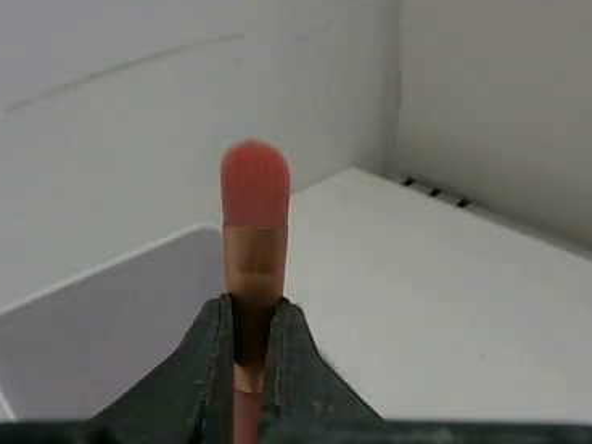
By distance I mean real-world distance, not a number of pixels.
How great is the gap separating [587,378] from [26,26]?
36.5 cm

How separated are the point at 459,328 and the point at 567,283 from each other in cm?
9.3

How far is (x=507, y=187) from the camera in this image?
1.804 ft

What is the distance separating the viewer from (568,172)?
505 millimetres

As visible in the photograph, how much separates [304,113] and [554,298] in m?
0.241

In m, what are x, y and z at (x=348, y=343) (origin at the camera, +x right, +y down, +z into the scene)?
(0.031, 0.073, 0.379)

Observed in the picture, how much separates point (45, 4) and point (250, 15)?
0.150 metres

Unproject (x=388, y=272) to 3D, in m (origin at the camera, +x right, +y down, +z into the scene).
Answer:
(0.065, 0.036, 0.443)

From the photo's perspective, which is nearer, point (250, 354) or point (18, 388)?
point (250, 354)

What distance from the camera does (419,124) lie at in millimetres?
589

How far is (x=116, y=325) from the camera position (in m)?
0.225

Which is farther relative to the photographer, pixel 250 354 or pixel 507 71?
pixel 507 71

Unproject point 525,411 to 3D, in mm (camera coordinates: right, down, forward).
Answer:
(121, 100, 329)

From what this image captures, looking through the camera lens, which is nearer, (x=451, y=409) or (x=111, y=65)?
(x=451, y=409)

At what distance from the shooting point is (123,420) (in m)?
0.078

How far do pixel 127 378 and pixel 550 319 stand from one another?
0.275 meters

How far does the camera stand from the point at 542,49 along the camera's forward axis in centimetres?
47.9

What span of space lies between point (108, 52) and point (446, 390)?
279mm

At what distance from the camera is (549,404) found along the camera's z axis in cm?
33.3

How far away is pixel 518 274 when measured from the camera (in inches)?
17.24

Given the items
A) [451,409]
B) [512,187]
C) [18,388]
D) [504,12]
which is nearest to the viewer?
[18,388]

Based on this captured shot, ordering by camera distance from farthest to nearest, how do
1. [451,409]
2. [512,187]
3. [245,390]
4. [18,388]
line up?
[512,187], [451,409], [18,388], [245,390]

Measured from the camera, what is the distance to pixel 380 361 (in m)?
0.364
